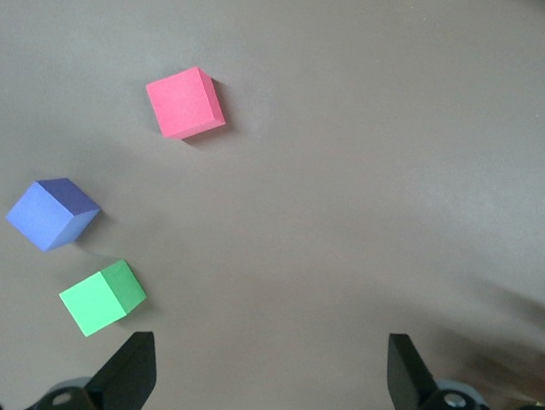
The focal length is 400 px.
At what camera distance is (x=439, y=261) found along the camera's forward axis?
0.49 metres

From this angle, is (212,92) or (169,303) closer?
(212,92)

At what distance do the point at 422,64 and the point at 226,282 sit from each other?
1.201 feet

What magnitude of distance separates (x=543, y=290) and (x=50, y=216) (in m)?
0.61

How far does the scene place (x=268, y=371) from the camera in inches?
20.94

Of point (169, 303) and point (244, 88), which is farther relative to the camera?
point (169, 303)

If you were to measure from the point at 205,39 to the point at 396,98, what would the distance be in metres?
0.24

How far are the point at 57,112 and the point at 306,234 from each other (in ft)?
1.15

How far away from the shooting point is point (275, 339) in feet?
1.72

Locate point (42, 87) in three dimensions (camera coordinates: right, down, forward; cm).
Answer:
(-28.8, -14.7, 51.2)

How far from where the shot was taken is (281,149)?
1.621 feet

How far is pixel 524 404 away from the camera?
1.662 feet

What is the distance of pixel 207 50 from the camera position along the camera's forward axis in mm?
488

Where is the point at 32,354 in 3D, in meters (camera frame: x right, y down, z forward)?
(-0.330, 0.205, 0.560)

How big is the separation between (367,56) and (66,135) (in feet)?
1.28

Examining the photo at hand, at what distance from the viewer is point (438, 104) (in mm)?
470

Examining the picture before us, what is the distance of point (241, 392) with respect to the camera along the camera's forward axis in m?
0.54

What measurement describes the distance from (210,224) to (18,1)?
358mm

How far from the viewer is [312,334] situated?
1.705 ft

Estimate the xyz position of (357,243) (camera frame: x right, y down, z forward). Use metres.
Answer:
(0.109, 0.050, 0.500)
